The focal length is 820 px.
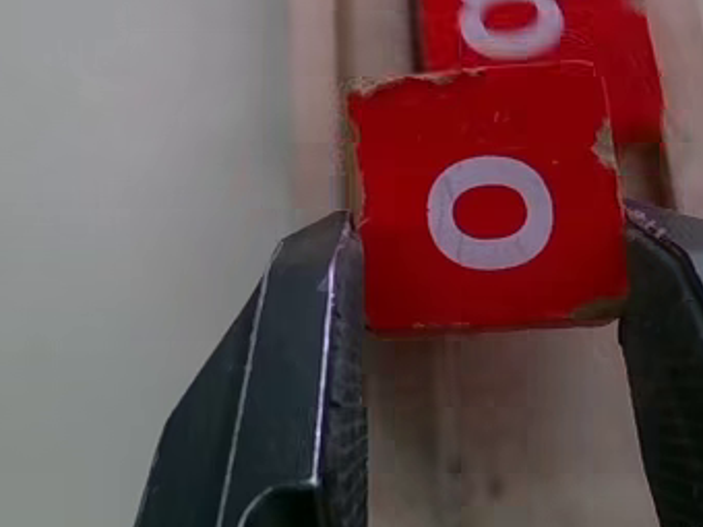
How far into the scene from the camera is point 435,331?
9.2 centimetres

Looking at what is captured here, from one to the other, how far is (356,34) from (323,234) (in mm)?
40

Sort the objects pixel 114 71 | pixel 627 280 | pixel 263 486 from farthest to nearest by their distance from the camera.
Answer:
pixel 114 71
pixel 627 280
pixel 263 486

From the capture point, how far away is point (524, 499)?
0.100 meters

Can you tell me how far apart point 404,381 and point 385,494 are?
0.046ft

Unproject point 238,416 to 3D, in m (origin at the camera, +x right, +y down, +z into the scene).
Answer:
(-0.009, 0.012, 0.066)

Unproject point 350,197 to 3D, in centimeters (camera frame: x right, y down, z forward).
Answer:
(0.0, -0.8, 9.7)

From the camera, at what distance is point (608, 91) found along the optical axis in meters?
0.107

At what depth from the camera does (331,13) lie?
0.117 meters

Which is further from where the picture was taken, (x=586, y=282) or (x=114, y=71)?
(x=114, y=71)

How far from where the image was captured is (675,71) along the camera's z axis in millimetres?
113

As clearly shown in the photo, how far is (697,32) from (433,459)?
0.073m

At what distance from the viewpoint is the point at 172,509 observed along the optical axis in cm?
6.1

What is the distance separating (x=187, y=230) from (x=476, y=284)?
0.144 ft

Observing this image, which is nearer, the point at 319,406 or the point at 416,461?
the point at 319,406

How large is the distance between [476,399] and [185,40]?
0.224 ft

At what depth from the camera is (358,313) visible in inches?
3.45

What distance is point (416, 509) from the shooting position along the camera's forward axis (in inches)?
3.98

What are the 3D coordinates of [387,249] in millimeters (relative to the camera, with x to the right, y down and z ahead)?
(4, -2, 94)

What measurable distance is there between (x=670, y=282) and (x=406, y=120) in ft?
0.119

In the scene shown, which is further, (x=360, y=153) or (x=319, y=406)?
(x=360, y=153)

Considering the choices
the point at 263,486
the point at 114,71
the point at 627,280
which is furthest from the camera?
the point at 114,71

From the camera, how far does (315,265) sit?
0.269 feet
